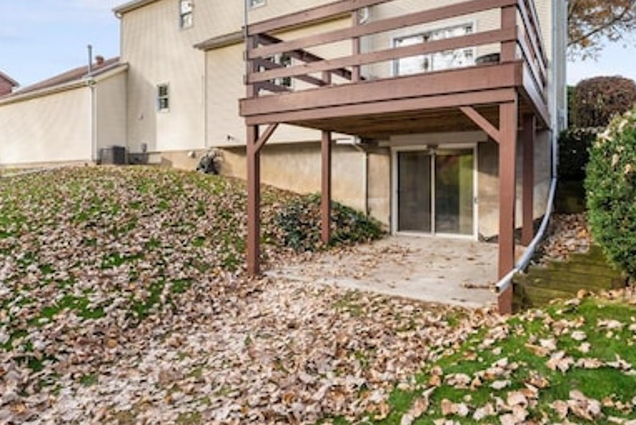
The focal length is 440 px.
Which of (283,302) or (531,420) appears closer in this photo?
(531,420)

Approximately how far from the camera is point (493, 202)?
10649 millimetres

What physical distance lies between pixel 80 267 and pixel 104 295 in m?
1.06

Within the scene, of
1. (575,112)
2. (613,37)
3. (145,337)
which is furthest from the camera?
(613,37)

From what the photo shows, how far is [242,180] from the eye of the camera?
13967 mm

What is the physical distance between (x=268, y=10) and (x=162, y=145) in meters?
6.43

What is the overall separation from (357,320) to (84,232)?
5.84 metres

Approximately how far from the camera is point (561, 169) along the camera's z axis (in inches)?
407

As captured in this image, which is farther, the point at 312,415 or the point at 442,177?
the point at 442,177

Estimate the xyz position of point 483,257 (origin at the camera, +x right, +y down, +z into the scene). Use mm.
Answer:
(3159, 827, 8921)

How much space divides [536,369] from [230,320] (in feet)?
12.7

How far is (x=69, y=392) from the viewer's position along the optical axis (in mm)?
4712

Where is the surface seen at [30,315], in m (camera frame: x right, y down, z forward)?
(-3.87, 1.37, 5.84)

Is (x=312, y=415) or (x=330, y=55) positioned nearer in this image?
(x=312, y=415)

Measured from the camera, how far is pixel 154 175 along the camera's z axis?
13280mm

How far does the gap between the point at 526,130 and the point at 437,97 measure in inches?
152

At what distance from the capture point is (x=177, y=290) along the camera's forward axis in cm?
700

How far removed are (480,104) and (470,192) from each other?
5.43 metres

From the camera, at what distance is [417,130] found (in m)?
10.6

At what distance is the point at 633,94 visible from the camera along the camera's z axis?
42.9 feet

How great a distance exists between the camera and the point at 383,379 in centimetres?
427

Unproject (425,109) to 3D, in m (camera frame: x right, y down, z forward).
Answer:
(1.49, -1.48, 6.32)

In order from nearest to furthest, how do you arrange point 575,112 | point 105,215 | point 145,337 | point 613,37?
point 145,337 < point 105,215 < point 575,112 < point 613,37
